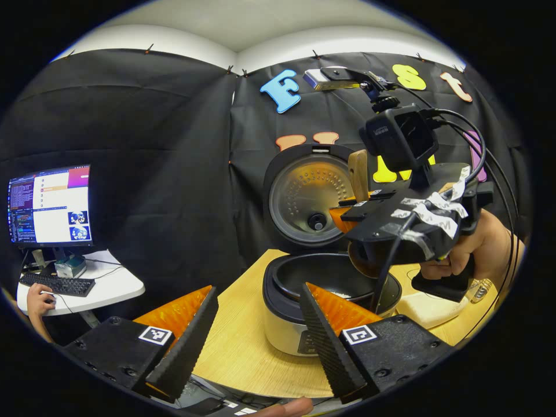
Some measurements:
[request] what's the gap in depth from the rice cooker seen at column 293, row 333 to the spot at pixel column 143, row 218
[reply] 46.3 cm
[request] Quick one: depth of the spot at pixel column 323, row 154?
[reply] 31.2 cm
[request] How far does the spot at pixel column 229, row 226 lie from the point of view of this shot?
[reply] 93.3 cm
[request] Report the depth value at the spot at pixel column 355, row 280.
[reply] 30.7 cm
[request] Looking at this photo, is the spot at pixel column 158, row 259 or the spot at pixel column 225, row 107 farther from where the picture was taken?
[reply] the spot at pixel column 225, row 107
